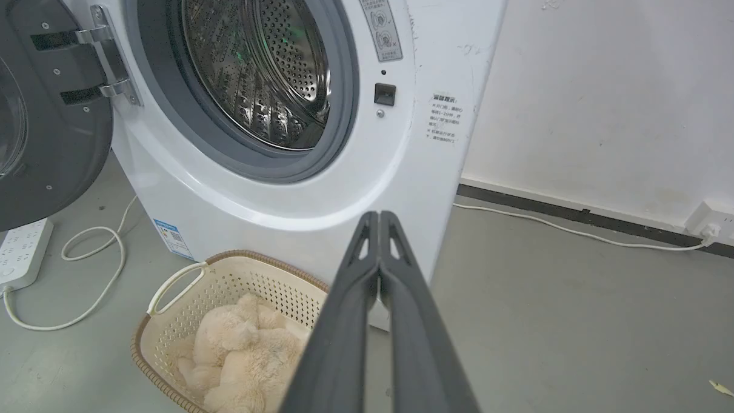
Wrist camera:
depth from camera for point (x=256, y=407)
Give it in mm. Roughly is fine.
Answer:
420
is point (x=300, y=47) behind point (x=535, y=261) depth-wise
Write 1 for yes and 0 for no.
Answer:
0
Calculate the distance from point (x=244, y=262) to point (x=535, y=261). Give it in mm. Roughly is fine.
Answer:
705
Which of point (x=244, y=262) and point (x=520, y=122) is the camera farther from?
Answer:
point (x=520, y=122)
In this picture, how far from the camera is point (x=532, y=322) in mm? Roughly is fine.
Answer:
639
